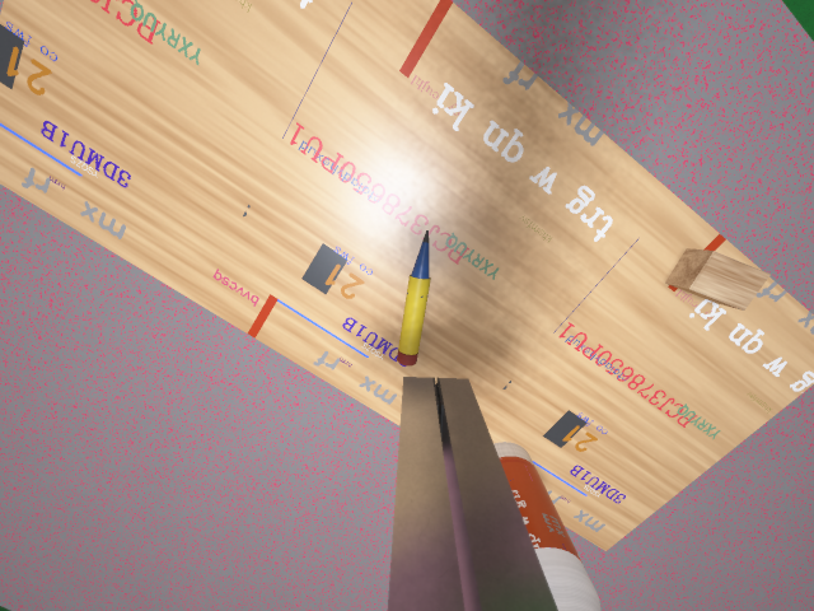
Q1. Where is the bottle relative to my fingertips, in my own frame, in mm?
A1. Right by 69mm / down by 104mm / forward by 34mm

Q2. Forward gap along the tool axis between gripper tips and the marker, in mm?
A2. Approximately 86mm

Q3. how much do we translate the arm in the plane perpendicular to the gripper's axis to target the marker
Answer in mm.
A3. Left by 7mm / up by 15mm

Q4. Report fingertip-to-block range. Answer in mm.
A4. Approximately 195mm

Q5. Am I supposed to move up or down in my camera frame to point at the spot at (759, 177)?
A5. Up

Q6. Work out how far left or right the spot at (52, 368) is from the claw. Answer in mm.
A6. Left by 288mm

